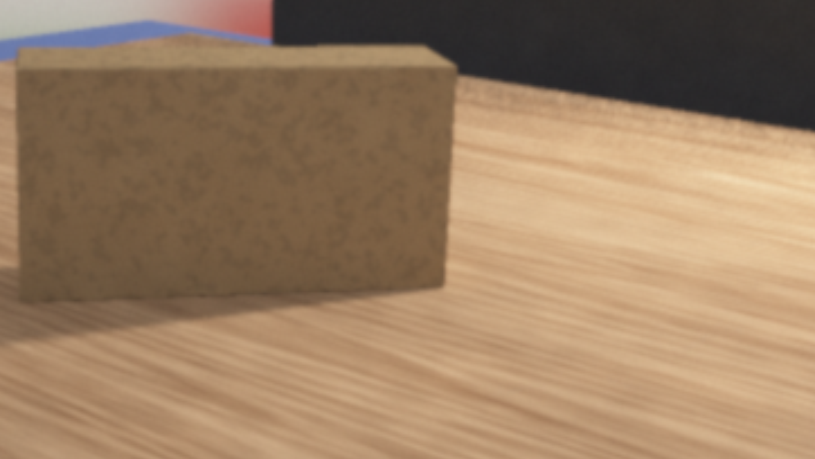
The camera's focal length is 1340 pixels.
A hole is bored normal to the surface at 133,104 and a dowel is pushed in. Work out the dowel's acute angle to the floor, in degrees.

0

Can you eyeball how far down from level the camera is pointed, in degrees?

17

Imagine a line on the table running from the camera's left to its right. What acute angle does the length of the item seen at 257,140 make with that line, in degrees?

15

